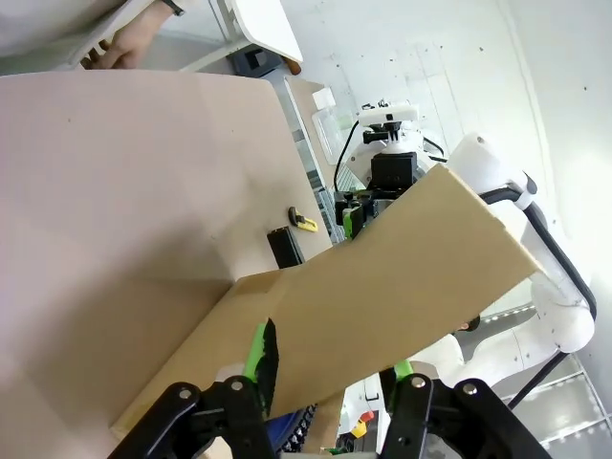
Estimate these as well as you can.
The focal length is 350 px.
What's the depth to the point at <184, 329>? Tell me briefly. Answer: The estimated depth of the point at <184, 329> from the camera is 29.8 centimeters.
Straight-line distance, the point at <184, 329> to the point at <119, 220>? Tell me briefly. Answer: The point at <119, 220> lies at a distance from the point at <184, 329> of about 11.5 centimeters.
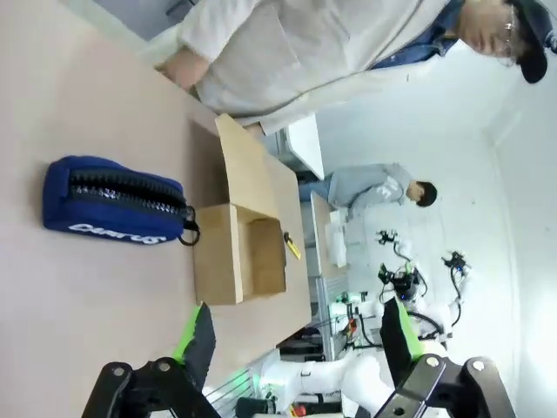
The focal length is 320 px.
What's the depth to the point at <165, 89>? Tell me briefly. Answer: The estimated depth of the point at <165, 89> from the camera is 56.3 centimeters.
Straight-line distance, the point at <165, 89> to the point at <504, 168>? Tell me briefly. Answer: The point at <504, 168> lies at a distance from the point at <165, 89> of about 347.1 centimeters.
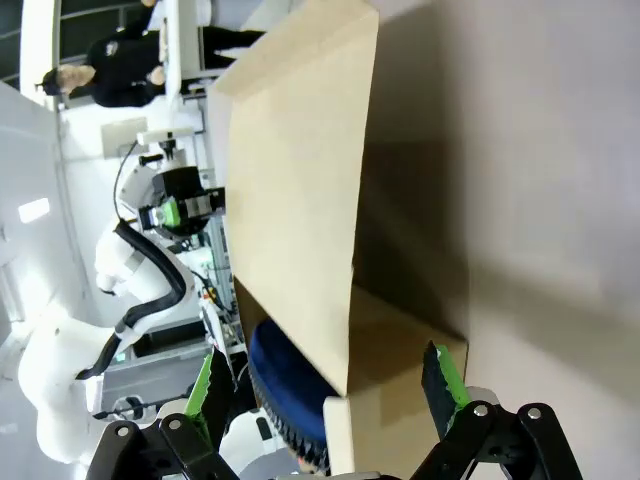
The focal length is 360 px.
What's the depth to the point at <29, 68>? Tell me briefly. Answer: The estimated depth of the point at <29, 68> from the camera is 361.8 centimeters.
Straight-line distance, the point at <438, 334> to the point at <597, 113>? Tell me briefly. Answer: The point at <597, 113> lies at a distance from the point at <438, 334> of about 16.2 centimeters.
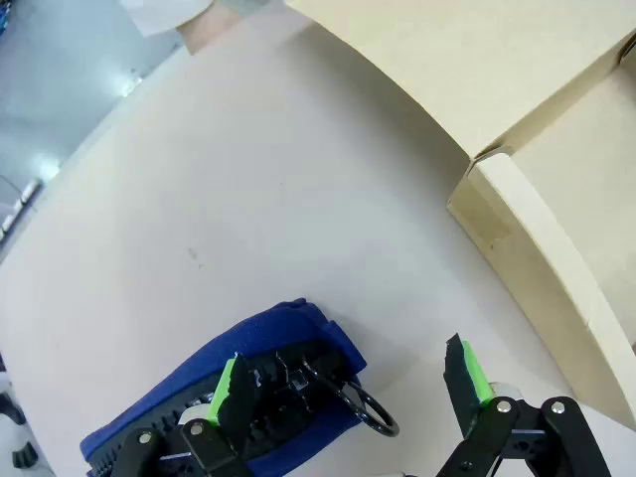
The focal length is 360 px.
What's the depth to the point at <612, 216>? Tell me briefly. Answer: The estimated depth of the point at <612, 216> from the camera is 21.6 centimeters.
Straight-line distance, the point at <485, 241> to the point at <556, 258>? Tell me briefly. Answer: The point at <556, 258> lies at a distance from the point at <485, 241> of about 6.9 centimeters.
